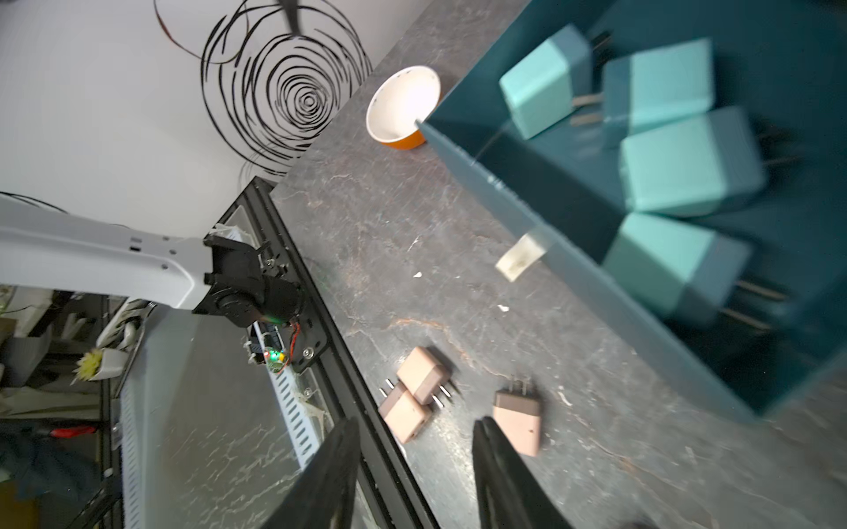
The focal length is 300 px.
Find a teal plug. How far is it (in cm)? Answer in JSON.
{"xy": [542, 83], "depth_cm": 17.1}
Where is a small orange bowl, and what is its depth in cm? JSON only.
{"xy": [404, 102], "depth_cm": 45.4}
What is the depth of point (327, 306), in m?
0.45
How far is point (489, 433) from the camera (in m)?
0.08
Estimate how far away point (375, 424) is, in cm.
35.9
